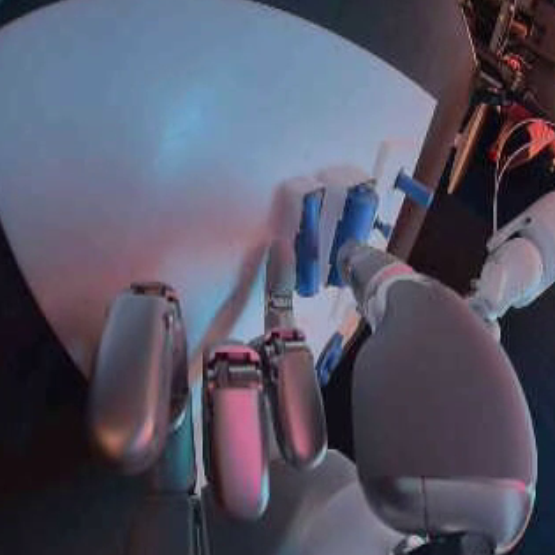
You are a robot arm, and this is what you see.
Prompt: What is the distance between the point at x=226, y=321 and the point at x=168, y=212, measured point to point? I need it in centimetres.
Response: ~6.6 centimetres.

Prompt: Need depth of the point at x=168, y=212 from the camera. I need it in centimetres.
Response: ~8.5 centimetres.

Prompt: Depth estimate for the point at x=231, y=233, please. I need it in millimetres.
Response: ~113 millimetres.

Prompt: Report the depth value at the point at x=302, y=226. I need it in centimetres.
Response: ~12.7 centimetres.

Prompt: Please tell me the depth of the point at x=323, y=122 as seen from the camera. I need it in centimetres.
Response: ~12.2 centimetres.

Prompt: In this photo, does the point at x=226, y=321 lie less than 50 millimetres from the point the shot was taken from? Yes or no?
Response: No.

